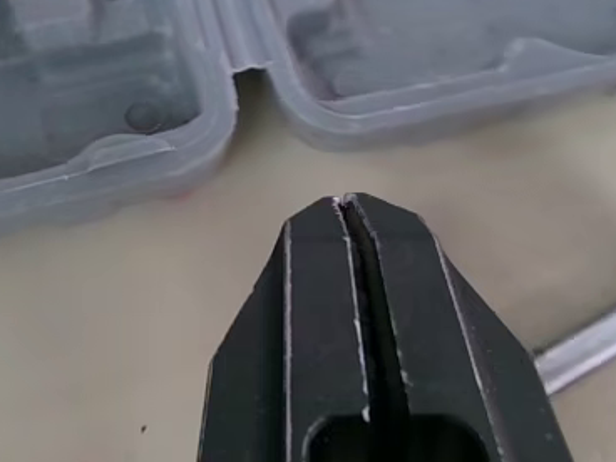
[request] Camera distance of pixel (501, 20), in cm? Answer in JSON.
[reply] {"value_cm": 15.9}
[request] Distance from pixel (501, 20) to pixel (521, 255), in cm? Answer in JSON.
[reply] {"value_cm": 5.9}
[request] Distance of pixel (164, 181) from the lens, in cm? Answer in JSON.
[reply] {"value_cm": 12.5}
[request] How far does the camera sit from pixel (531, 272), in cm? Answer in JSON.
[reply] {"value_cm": 14.3}
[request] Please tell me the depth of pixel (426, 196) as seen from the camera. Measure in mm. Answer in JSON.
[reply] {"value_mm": 143}
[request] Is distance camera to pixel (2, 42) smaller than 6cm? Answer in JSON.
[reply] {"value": false}
